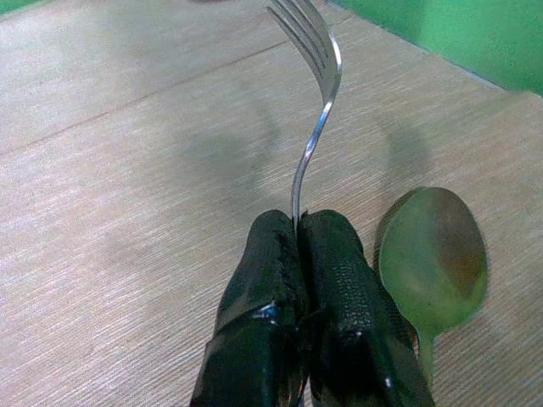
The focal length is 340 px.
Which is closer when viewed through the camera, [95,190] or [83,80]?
[95,190]

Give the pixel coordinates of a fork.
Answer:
(330, 75)

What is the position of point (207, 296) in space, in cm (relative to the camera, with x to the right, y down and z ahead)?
(-2.7, 4.0, 14.3)

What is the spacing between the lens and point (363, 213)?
0.525 ft

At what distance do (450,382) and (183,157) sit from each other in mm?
160

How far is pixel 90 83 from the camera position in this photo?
9.91 inches

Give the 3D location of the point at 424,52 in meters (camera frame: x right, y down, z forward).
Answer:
(0.099, -0.096, 0.222)

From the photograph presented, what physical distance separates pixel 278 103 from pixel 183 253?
0.113 metres

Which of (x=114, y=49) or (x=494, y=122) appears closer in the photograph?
(x=494, y=122)

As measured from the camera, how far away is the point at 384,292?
0.215ft

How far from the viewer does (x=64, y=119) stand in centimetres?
22.7

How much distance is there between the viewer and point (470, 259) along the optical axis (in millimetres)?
138

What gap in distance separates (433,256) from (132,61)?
25.1 cm

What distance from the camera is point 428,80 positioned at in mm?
215

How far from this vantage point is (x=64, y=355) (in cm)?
13.3

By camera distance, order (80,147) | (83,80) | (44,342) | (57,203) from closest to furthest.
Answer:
(44,342) < (57,203) < (80,147) < (83,80)

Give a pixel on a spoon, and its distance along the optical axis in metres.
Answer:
(433, 258), 0.136 metres

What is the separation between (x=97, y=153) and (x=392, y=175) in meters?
0.168

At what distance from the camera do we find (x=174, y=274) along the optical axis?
15.0 centimetres
